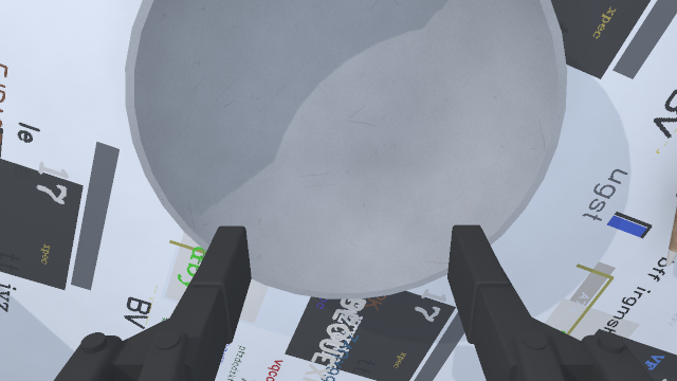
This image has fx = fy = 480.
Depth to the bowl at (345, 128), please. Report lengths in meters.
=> 0.202 m
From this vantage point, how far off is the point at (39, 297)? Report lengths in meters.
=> 0.246 m
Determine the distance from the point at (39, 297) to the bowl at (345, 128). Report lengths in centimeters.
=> 18.3 cm
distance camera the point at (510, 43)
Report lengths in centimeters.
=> 17.0 cm
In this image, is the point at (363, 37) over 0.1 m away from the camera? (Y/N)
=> Y
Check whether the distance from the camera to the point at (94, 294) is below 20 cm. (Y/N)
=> N
